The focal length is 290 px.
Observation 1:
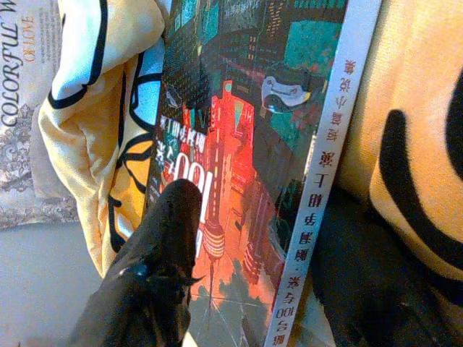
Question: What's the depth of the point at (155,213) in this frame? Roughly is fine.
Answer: 8 centimeters

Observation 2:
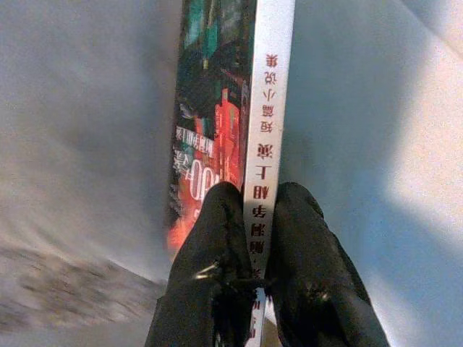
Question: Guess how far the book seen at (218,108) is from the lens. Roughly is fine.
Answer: 12 centimeters

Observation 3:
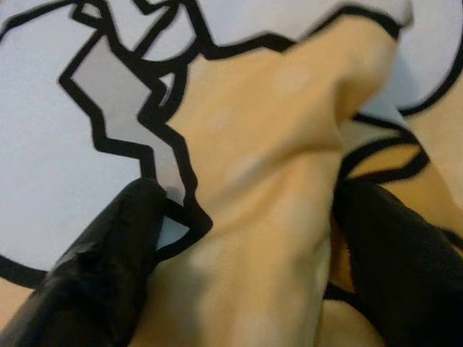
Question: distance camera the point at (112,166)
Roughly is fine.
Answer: 11 centimeters

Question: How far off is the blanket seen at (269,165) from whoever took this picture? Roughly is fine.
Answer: 8 centimeters

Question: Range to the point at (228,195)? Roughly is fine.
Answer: 9 centimeters

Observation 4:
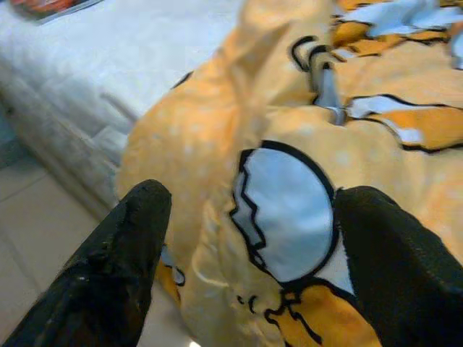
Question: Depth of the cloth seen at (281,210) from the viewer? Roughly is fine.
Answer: 20 centimeters

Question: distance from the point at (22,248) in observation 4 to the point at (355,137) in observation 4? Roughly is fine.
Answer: 105 centimeters

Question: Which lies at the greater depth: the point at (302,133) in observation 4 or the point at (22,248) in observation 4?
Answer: the point at (22,248) in observation 4

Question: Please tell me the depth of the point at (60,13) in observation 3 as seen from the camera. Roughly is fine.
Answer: 13 centimeters

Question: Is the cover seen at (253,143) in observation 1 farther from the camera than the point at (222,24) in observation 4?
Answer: no

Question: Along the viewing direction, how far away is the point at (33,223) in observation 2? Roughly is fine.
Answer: 20 centimeters

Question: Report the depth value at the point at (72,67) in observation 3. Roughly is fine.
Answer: 13 centimeters

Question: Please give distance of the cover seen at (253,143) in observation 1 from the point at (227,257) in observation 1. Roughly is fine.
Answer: 5 centimeters

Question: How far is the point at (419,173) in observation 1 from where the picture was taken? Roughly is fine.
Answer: 6 centimeters

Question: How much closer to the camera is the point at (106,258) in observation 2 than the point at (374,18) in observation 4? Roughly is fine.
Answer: 20 centimeters

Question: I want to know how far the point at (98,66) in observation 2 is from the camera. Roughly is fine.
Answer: 20 centimeters

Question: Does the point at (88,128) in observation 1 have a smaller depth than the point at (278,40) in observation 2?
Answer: no

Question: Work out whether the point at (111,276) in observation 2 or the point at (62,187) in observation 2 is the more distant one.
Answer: the point at (111,276) in observation 2

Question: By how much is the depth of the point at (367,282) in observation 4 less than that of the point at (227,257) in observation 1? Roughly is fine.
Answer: 4 centimeters

